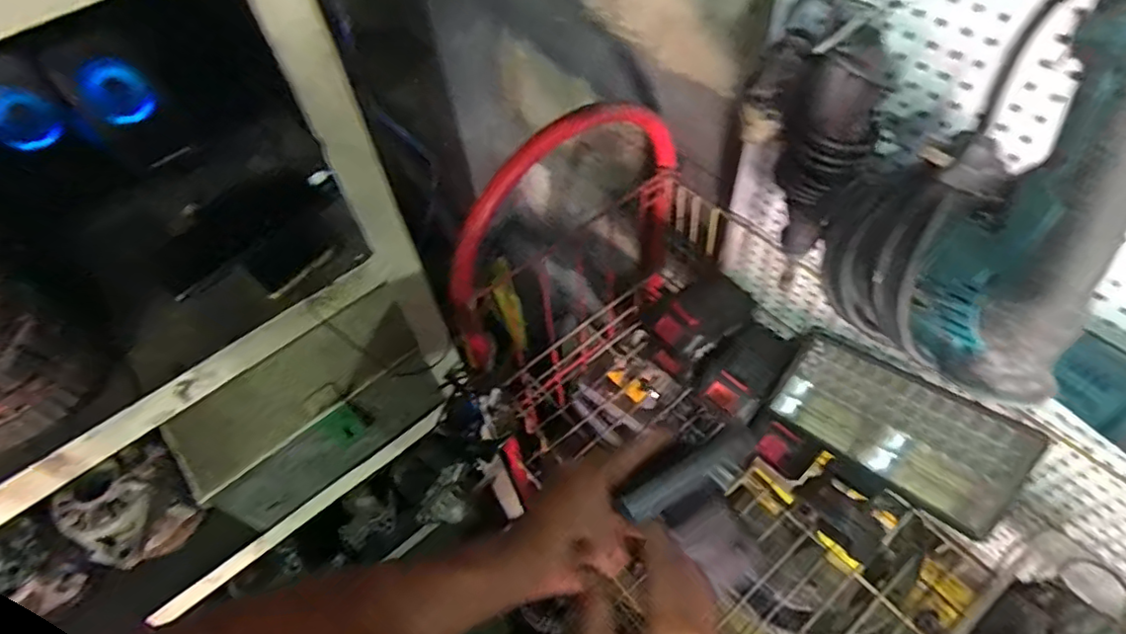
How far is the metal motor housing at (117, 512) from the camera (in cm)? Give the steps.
Opposite edges: (59, 533), (175, 462)
Actual size ~ 16.1 cm
Size in the image = sqrt((175 - 59)**2 + (533 - 462)**2) = 136 px
Focal length ~ 600 px
Distance from the camera = focal length * actual size / size in the image = 600 * 16.1 / 136 = 71.0 cm
